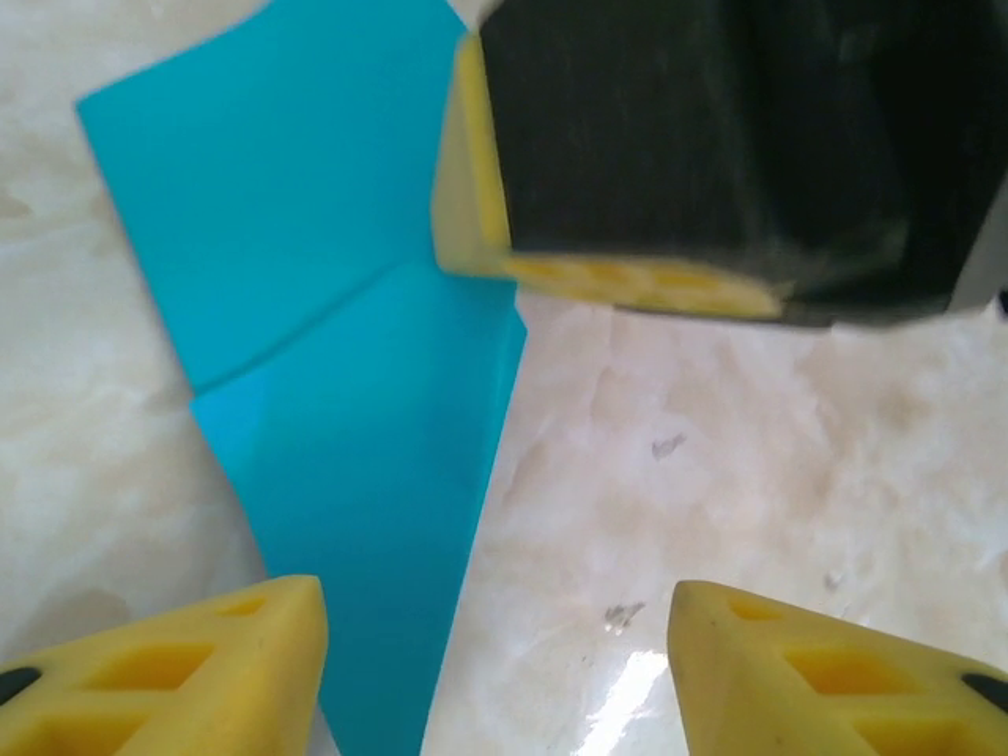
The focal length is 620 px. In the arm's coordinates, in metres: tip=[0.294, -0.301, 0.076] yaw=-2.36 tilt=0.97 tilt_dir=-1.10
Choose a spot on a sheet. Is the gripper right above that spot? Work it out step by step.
Sheet: at (347, 410)
Spot straight below the gripper: (398, 630)
Offset right in the image: about -0.017 m
Offset up in the image: about 0.049 m
Image right, in the arm's axes = (cos(yaw), sin(yaw)) = (cos(-2.36), sin(-2.36)) = (-0.710, -0.704)
Image up, in the arm's axes = (-sin(yaw), cos(yaw)) = (0.704, -0.710)
Move = offset right * image right + offset up * image up = -0.017 * (-0.710, -0.704) + 0.049 * (0.704, -0.710) = (0.047, -0.023) m
Target = tip + move = (0.294, -0.301) + (0.047, -0.023) = (0.341, -0.324) m
Length of the move = sqrt(0.047^2 + (-0.023)^2) = 0.052 m
Lined up (within 0.02 m)? 0.052 >= 0.02, so no
